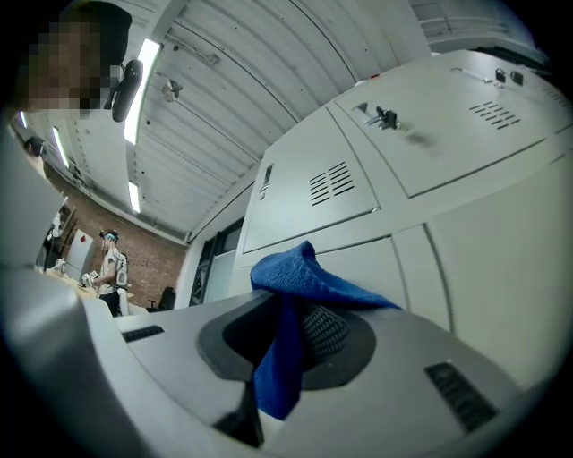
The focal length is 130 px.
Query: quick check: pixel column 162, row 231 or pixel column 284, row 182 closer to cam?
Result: pixel column 284, row 182
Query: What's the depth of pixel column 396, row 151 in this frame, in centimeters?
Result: 13.3 centimetres
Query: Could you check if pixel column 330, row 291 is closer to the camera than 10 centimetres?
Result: yes
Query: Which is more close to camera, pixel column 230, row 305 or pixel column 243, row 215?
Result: pixel column 230, row 305
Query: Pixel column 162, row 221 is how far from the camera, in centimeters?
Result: 332.7 centimetres
